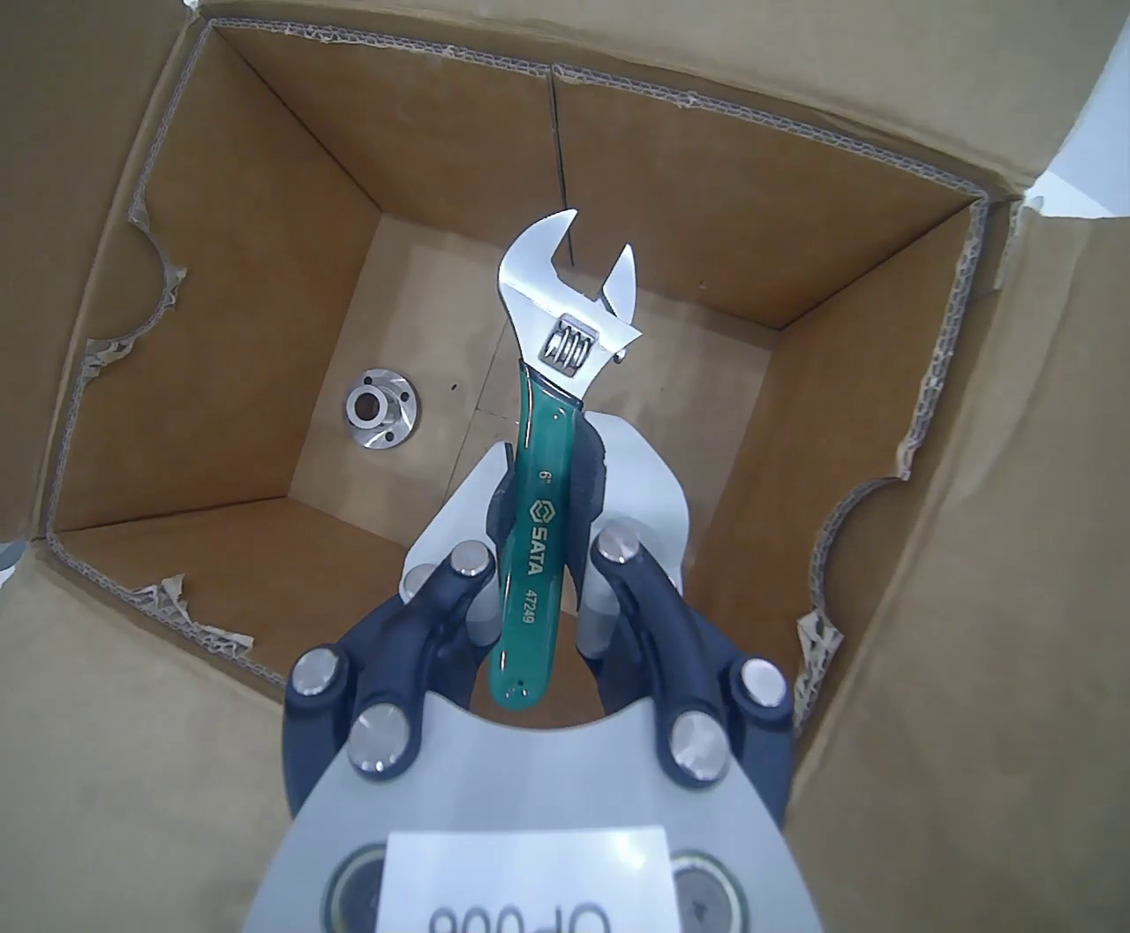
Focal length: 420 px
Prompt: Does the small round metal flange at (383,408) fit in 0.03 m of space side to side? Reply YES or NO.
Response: NO

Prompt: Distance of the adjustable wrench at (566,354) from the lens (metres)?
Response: 0.120 m

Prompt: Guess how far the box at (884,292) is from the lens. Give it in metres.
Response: 0.161 m

